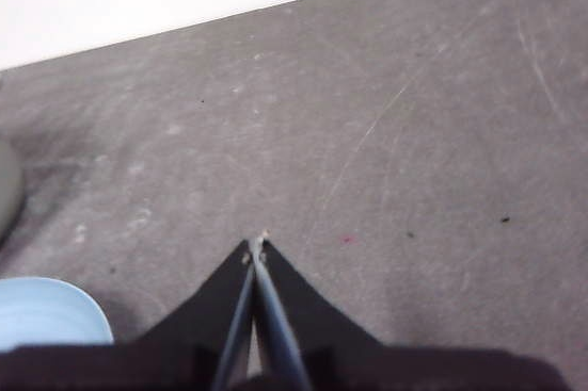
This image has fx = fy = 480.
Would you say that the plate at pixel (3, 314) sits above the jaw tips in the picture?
no

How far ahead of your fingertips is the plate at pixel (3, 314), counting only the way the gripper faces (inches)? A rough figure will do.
~5 in

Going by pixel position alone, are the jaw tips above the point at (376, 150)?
no

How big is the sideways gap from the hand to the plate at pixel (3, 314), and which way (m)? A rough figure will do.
left: 0.16 m

